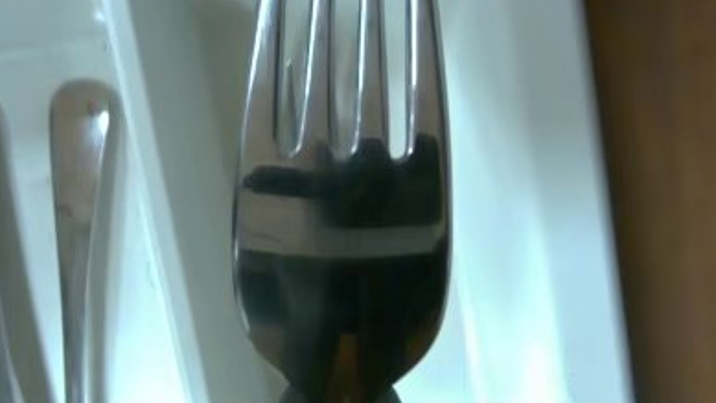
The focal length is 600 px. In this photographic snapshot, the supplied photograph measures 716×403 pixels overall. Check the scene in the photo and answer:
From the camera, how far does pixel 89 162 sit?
19.3cm

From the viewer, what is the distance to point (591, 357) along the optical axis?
178 millimetres

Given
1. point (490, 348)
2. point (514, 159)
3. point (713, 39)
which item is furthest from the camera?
point (713, 39)

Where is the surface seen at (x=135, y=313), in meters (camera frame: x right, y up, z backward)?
(-0.075, -0.038, -0.200)

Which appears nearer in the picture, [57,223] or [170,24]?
[170,24]

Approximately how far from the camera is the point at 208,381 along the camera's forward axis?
16.4cm

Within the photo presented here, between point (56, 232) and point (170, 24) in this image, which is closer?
point (170, 24)

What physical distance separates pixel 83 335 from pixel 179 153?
2.99 inches

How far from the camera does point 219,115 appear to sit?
19.9 centimetres

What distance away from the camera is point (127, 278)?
0.199 m

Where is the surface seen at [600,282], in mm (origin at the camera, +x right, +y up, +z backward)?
(71, -24, -178)

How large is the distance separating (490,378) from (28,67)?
18.1 cm

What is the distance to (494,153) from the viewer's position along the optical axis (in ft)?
0.555

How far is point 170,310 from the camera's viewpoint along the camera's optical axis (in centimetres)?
16.0

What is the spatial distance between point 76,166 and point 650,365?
22.7 centimetres

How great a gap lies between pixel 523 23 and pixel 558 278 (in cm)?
7.3

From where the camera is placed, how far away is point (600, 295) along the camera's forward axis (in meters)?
0.178

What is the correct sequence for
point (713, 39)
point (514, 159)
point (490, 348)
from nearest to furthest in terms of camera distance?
point (514, 159) < point (490, 348) < point (713, 39)

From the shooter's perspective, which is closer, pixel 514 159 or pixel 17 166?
pixel 514 159

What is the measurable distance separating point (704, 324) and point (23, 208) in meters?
0.259

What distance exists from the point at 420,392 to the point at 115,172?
13.3 cm

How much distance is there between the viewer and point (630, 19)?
0.748 ft

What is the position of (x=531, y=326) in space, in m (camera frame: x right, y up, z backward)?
(0.049, -0.036, -0.174)
